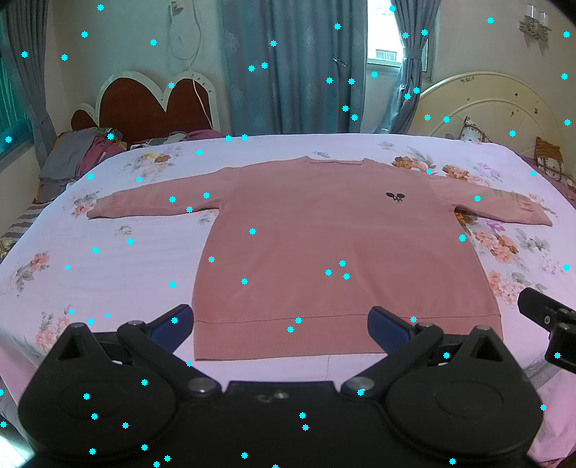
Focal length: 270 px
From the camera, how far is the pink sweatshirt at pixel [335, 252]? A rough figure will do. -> Roughly 443 mm from the viewpoint.
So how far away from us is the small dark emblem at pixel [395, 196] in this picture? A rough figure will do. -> Close to 575 mm.
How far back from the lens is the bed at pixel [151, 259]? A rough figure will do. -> The bed at pixel [151, 259] sits about 455 mm away.
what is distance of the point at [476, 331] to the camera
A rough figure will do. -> It's 80 mm away.
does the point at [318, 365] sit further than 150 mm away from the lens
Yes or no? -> Yes
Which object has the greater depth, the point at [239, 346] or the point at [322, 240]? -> The point at [322, 240] is more distant.
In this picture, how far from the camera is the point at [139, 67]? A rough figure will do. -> Roughly 1448 mm from the viewpoint.
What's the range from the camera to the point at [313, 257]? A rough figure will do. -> Maybe 439 mm.
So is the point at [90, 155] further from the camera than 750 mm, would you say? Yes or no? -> Yes
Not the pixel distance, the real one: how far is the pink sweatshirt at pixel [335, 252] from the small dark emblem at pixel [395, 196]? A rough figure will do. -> My estimate is 249 mm.
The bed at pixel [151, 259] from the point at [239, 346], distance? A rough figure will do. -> Estimated: 249 mm.
